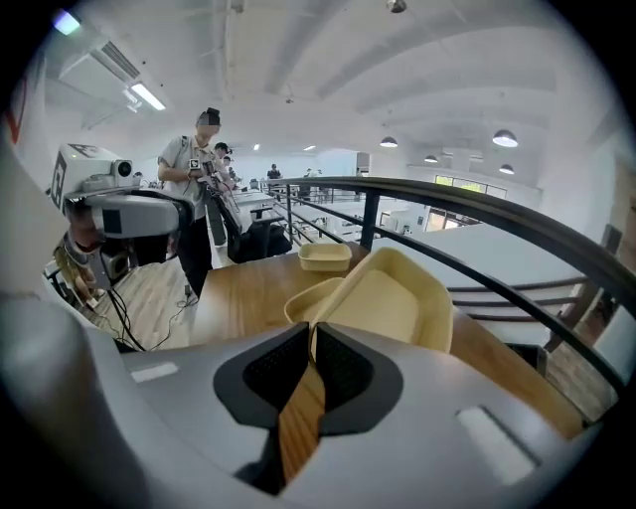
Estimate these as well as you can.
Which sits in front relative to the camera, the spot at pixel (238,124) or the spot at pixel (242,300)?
the spot at pixel (242,300)

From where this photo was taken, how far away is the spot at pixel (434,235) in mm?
1578 millimetres

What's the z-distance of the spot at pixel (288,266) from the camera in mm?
484 millimetres

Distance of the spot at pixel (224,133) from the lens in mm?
3195 millimetres

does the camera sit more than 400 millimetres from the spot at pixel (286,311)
no

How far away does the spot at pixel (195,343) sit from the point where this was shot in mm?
221 millimetres

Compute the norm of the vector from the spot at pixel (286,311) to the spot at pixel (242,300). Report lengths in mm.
146 millimetres

